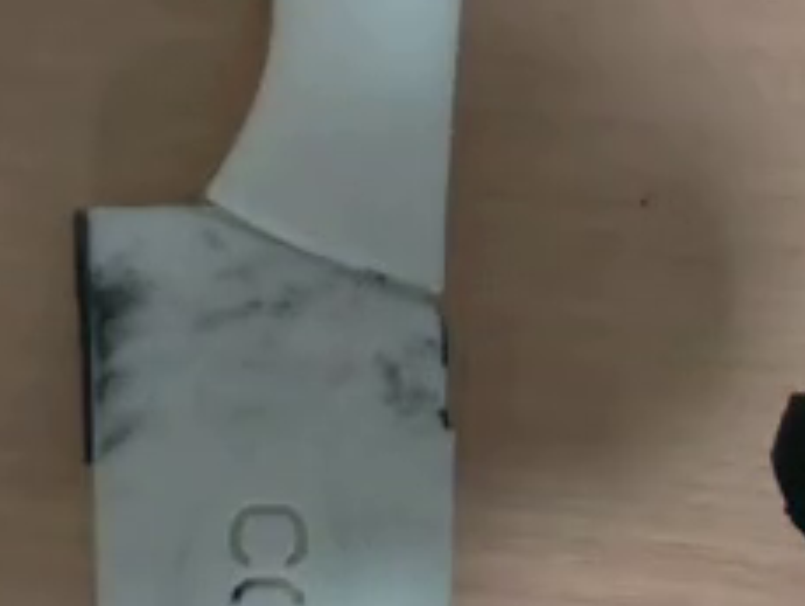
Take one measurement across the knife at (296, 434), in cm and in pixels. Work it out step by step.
Physical size ≈ 5.1 cm
Endpoints: (85, 424), (452, 443)
Size in the image = √((452 - 85)² + (443 - 424)²) = 367 px
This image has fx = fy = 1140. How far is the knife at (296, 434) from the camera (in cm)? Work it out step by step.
Distance = focal length · physical size / size in the image = 1140 · 5.1 / 367 = 15.8 cm
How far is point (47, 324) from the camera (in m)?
0.168
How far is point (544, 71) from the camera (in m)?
0.172
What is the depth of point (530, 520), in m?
0.176
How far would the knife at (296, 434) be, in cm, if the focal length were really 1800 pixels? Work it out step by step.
Distance = focal length · physical size / size in the image = 1800 · 5.1 / 367 = 25.0 cm
